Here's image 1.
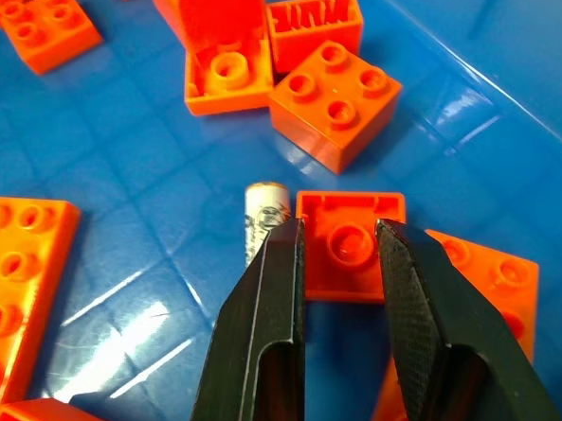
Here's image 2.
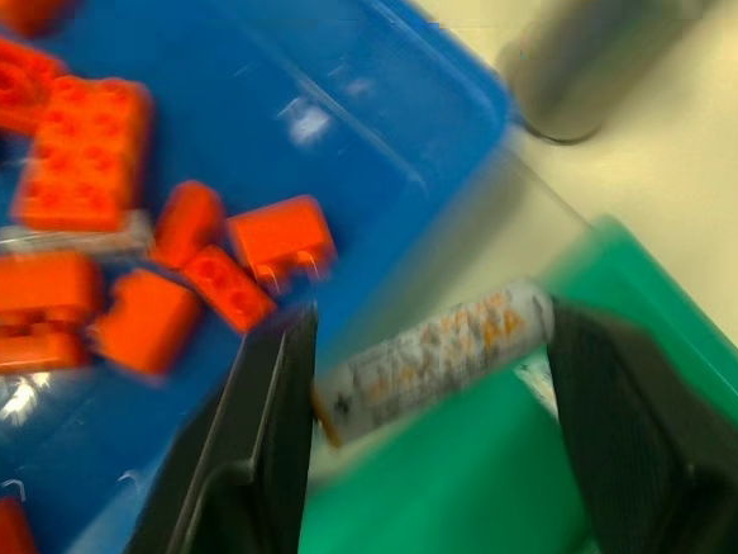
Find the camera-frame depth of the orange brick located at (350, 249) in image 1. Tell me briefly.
11.2 cm from the camera.
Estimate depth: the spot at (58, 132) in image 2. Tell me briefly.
17.4 cm from the camera.
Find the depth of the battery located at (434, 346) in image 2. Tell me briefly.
Its depth is about 9.2 cm.
